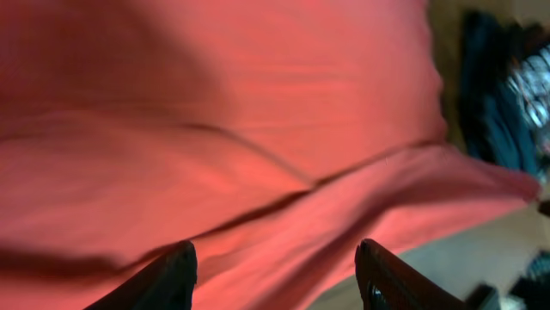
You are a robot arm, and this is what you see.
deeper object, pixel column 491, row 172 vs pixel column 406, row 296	pixel column 491, row 172
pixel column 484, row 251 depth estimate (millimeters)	487
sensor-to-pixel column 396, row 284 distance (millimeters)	66
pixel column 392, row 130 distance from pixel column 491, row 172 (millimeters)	128
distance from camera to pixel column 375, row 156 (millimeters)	335
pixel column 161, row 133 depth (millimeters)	202
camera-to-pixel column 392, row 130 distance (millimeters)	356
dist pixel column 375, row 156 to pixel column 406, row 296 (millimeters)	289
